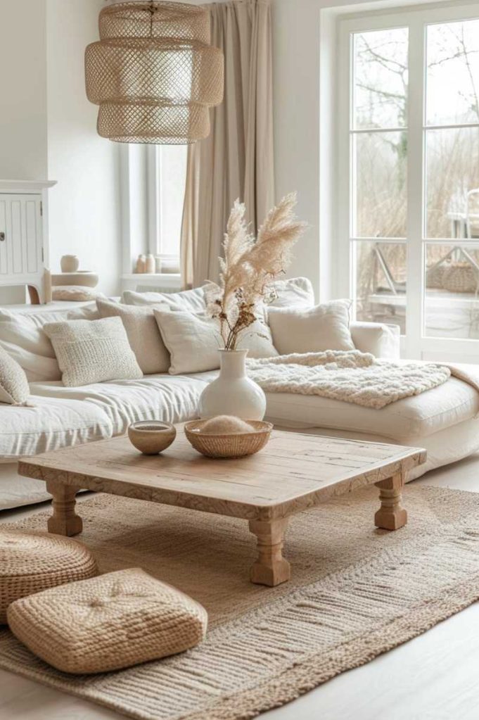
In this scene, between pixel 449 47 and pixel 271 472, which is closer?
pixel 271 472

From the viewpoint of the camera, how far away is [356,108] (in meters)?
6.51

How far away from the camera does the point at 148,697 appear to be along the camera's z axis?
224 cm

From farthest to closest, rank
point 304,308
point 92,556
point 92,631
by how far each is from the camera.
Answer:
point 304,308
point 92,556
point 92,631

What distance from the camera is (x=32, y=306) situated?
601cm

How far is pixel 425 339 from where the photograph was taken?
21.0 ft

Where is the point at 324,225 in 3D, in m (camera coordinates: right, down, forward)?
(0.55, -0.88, 6.54)

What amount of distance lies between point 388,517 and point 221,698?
4.73 feet

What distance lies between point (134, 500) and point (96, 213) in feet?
11.9

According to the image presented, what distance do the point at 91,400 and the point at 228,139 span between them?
2.97 m

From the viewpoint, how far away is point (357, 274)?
667 cm

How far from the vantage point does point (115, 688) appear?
90.0 inches

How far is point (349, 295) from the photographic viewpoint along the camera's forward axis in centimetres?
670

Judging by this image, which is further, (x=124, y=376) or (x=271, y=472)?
(x=124, y=376)

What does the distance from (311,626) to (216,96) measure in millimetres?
3000

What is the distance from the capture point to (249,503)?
110 inches

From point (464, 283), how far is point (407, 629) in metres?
3.90

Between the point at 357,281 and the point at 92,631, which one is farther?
the point at 357,281

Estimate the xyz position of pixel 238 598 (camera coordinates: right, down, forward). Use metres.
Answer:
(0.00, 0.68, 2.86)

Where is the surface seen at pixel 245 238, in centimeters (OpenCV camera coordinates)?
(2, -41, 343)

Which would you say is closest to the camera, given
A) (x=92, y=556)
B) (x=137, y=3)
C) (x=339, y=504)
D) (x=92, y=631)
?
(x=92, y=631)

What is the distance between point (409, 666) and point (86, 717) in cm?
78

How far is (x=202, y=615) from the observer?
8.25 ft
